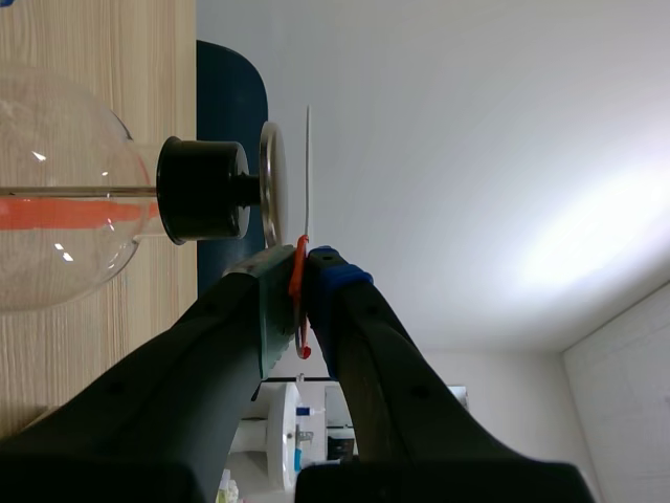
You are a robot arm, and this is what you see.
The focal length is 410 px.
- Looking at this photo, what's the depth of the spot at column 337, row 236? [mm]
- 1608 mm or so.
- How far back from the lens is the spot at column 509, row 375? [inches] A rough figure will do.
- I'd say 101 in.
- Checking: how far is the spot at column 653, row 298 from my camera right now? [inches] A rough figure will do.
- I'd say 77 in.
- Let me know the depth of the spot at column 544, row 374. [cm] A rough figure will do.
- Roughly 258 cm.
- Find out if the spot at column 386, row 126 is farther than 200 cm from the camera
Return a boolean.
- false
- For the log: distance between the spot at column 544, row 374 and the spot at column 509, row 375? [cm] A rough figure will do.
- Estimated: 23 cm.
